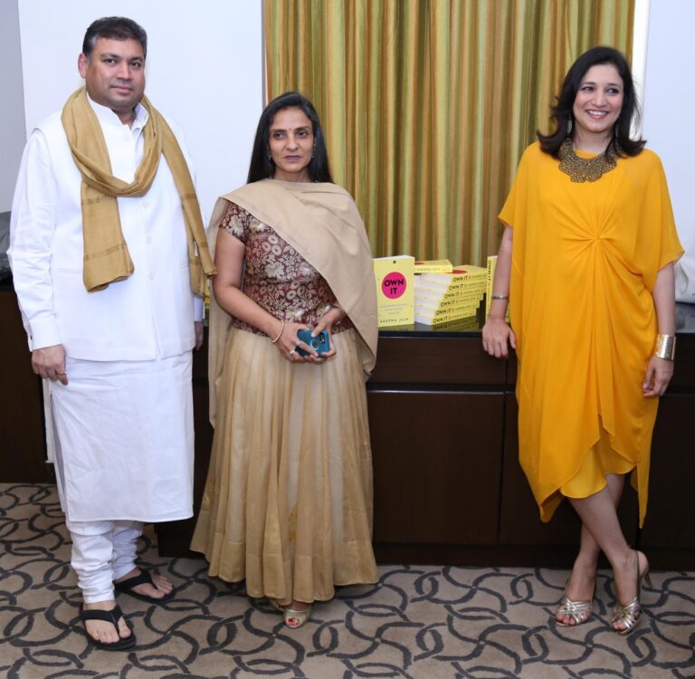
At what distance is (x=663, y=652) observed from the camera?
2.26m

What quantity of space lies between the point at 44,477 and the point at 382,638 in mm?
1803

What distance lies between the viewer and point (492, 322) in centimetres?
246

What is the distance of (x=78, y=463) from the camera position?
2.24 m

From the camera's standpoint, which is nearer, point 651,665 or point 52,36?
point 651,665

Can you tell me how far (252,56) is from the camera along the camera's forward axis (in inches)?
119

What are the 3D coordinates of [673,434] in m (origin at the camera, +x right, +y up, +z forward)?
(1.03, -0.30, 2.56)

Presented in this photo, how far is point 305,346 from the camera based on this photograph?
7.24 ft

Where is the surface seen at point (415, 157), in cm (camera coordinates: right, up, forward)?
(26, 69, 307)

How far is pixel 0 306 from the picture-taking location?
10.6 feet

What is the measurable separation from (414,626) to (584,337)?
974mm

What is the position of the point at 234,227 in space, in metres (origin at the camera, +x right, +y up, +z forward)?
(-0.31, 0.31, 2.25)

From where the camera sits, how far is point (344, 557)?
243 centimetres

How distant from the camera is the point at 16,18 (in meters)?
3.82

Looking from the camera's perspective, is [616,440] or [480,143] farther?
[480,143]

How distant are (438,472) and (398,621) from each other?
1.62 feet

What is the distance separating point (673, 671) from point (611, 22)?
2.15 meters

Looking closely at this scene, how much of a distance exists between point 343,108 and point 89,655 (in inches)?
79.1

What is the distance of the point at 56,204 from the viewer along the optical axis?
2.09 meters

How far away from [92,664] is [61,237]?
1151 millimetres

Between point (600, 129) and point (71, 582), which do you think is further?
point (71, 582)
